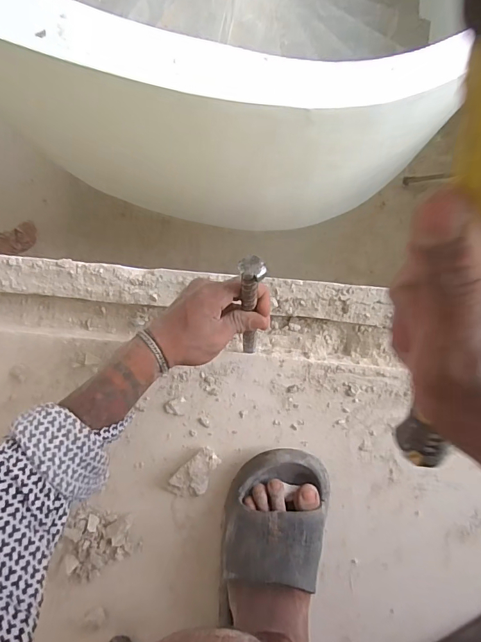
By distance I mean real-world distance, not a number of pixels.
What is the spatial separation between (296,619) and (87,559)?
0.272m

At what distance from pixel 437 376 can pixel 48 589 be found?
0.593 metres

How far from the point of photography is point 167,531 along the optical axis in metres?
0.523

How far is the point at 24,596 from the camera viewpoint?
0.941ft

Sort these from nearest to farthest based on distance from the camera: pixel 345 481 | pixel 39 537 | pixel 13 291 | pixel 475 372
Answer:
1. pixel 475 372
2. pixel 39 537
3. pixel 345 481
4. pixel 13 291

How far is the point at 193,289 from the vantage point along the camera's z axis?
1.347ft

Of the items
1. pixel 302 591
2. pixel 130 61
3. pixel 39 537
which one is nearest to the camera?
pixel 39 537

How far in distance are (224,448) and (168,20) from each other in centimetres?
206.2

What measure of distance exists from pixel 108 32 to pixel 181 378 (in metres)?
0.834

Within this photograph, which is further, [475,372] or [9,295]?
[9,295]

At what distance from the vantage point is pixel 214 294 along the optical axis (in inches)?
15.81

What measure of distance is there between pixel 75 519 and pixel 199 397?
0.744 feet

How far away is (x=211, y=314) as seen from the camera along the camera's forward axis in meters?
0.405

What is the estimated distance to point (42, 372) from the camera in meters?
0.531

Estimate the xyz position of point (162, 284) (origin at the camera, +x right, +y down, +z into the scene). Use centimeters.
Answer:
(-10.8, -5.0, 55.8)

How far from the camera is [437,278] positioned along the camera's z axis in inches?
5.67

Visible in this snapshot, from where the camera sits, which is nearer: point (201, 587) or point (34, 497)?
point (34, 497)

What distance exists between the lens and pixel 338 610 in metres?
0.512

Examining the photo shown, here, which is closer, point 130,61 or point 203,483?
point 203,483

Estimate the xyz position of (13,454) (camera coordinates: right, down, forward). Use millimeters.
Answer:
(-180, 106, 319)

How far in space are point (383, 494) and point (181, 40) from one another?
3.325ft

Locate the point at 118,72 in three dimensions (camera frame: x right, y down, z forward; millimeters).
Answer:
(-276, -561, 912)

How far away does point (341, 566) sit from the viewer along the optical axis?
50.8 centimetres
